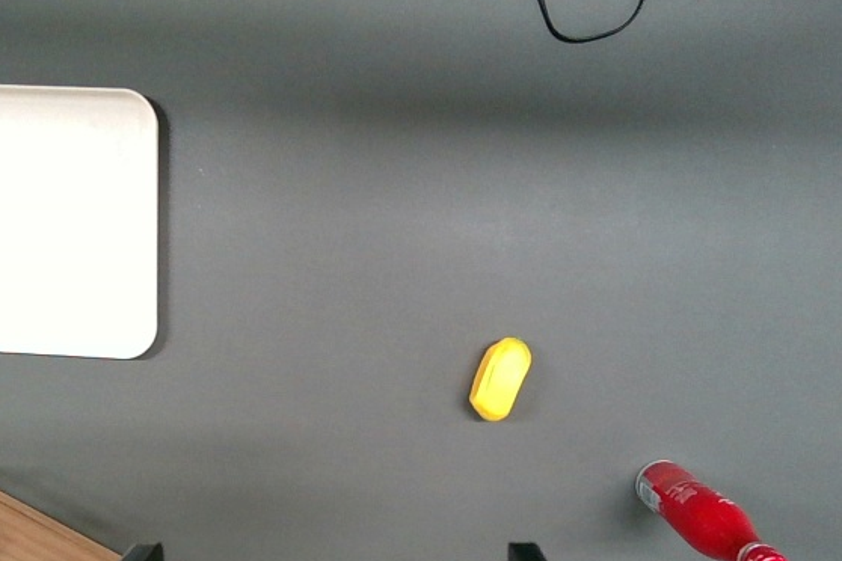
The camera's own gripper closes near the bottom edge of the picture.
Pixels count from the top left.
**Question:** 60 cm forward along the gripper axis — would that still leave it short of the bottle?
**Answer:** no

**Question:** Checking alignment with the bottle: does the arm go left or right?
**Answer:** right

